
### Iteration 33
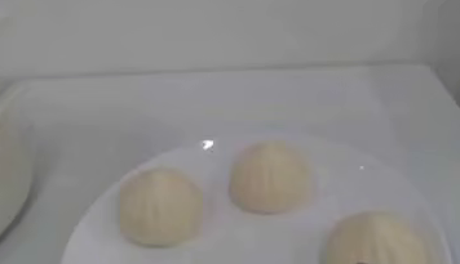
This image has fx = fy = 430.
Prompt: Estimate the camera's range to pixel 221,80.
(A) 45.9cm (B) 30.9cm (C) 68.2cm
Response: C


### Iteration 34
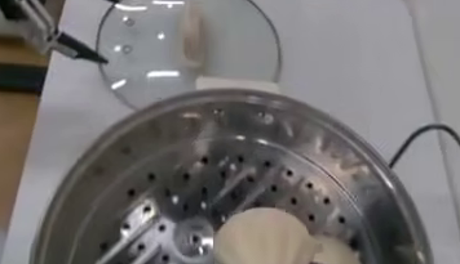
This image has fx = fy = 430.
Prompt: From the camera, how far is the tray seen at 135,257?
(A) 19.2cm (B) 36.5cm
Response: B


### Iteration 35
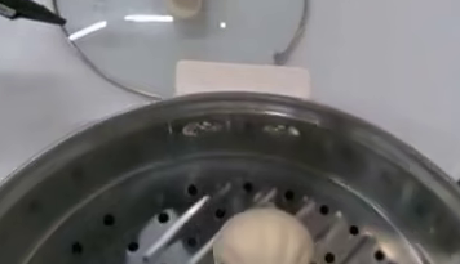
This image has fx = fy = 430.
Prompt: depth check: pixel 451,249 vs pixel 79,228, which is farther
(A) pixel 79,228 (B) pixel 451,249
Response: A

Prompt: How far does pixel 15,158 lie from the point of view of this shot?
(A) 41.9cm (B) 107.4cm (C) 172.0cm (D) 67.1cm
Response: A

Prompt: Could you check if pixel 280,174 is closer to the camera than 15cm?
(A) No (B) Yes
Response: A


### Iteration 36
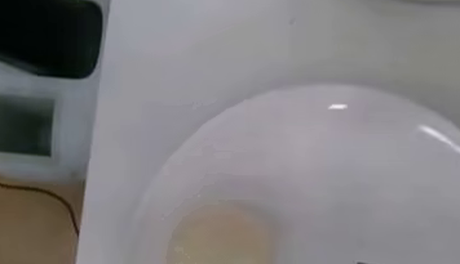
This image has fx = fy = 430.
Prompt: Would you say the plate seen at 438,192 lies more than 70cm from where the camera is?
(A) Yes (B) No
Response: B

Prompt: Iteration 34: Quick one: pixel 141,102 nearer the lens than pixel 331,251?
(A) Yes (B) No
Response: B


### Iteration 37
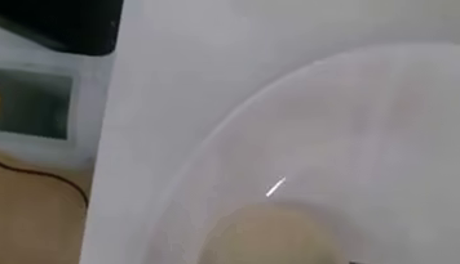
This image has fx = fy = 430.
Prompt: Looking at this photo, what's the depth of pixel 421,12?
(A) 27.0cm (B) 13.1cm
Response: A


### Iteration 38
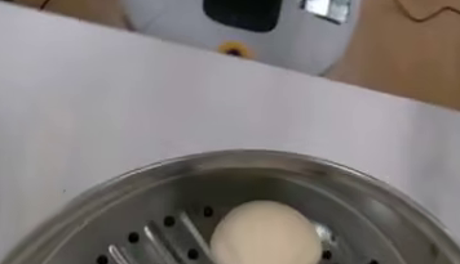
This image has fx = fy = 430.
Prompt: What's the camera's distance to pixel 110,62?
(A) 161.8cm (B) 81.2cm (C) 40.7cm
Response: C

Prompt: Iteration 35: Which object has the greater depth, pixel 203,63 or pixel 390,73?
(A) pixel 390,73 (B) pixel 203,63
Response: A

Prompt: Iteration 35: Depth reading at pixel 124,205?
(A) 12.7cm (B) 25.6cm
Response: B

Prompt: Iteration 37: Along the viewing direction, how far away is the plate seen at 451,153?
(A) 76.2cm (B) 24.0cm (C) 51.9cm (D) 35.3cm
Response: B

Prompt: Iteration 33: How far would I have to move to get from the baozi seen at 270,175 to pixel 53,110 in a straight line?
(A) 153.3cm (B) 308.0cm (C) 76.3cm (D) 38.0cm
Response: D

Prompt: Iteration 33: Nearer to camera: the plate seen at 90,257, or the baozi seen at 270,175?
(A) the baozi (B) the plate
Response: B

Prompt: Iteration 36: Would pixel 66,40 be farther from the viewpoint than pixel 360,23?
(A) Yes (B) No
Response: A

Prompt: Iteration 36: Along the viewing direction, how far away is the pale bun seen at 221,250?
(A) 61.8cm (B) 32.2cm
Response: B

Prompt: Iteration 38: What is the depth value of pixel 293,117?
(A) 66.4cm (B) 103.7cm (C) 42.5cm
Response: C

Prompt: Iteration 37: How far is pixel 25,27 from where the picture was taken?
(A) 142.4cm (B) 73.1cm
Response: B

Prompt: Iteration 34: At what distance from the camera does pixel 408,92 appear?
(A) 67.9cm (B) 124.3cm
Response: A

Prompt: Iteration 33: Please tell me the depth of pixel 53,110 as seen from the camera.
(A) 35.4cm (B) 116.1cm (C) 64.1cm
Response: C

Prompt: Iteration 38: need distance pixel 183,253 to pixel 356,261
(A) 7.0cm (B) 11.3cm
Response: B

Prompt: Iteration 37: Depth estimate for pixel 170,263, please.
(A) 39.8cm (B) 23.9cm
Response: B

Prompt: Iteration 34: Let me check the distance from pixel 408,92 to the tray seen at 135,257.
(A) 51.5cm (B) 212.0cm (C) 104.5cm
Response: A

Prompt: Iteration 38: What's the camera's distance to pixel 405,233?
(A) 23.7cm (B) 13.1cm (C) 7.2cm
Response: A

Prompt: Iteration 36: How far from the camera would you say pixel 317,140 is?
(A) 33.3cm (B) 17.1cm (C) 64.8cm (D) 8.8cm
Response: A

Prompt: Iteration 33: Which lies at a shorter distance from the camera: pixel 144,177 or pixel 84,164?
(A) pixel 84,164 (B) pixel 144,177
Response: B

